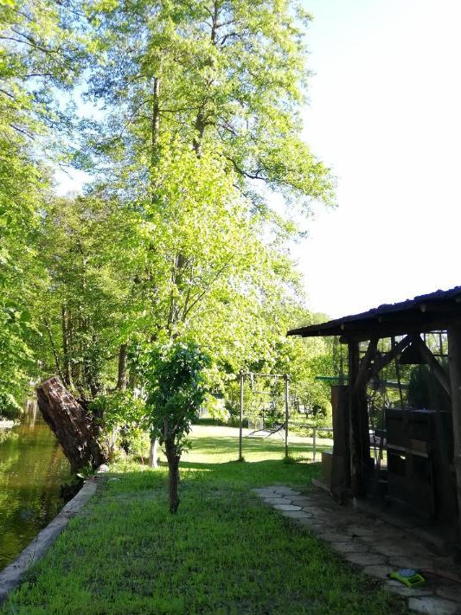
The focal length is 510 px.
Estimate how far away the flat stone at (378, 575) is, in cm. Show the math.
Edges: (364, 567), (389, 580)
Actual span ≈ 29.9 cm
Span in pixels = √((389 - 364)² + (580 - 567)²) = 28 px
Depth = focal length · actual span / span in pixels = 510 · 29.9 / 28 = 544.6 cm
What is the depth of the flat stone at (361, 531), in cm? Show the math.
Edges: (345, 528), (374, 534)
Actual span ≈ 39.5 cm
Span in pixels = √((374 - 345)² + (534 - 528)²) = 30 px
Depth = focal length · actual span / span in pixels = 510 · 39.5 / 30 = 671.5 cm
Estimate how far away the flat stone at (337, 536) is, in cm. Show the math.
Edges: (324, 530), (348, 541)
Actual span ≈ 35.3 cm
Span in pixels = √((348 - 324)² + (541 - 530)²) = 26 px
Depth = focal length · actual span / span in pixels = 510 · 35.3 / 26 = 692.4 cm
